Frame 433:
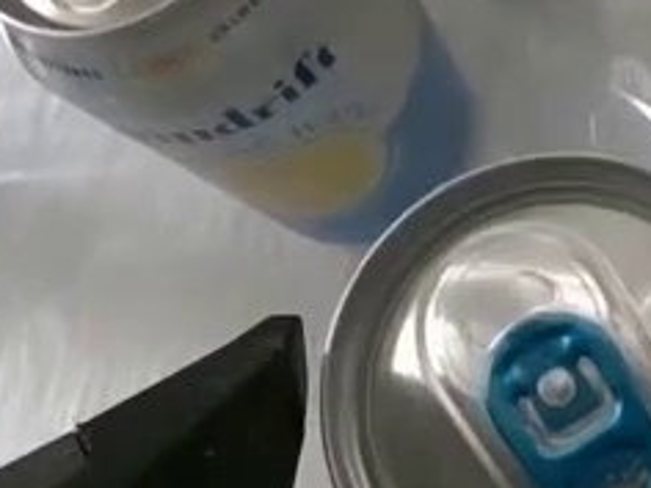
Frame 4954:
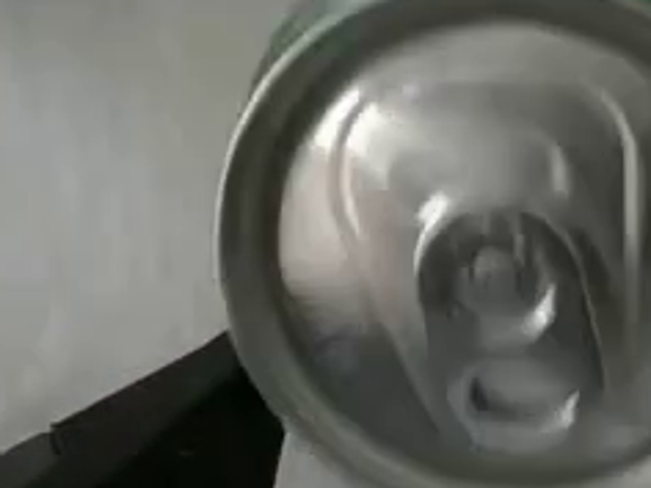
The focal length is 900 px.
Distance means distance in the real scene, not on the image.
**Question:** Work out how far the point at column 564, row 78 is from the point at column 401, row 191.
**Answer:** About 0.02m

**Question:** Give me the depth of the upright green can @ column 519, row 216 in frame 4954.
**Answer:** About 0.08m

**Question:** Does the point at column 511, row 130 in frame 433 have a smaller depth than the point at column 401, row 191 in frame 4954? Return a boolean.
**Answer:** False

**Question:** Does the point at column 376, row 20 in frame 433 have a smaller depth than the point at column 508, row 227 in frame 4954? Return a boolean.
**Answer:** False

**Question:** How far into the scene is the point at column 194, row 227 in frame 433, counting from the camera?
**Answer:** About 0.27m

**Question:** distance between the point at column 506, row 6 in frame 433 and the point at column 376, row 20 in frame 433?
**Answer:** About 0.10m

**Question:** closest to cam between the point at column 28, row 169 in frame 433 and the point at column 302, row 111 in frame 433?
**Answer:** The point at column 302, row 111 in frame 433

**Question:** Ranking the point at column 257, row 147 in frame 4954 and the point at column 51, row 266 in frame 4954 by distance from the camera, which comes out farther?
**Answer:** The point at column 51, row 266 in frame 4954

